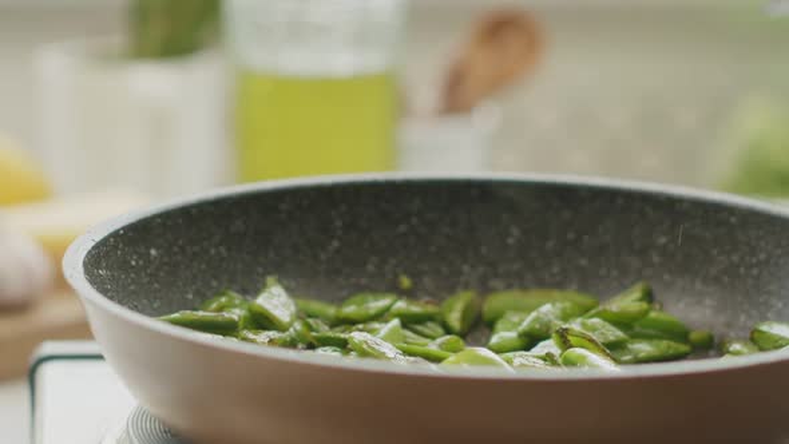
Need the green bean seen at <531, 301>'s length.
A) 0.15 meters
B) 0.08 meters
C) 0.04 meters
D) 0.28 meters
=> C
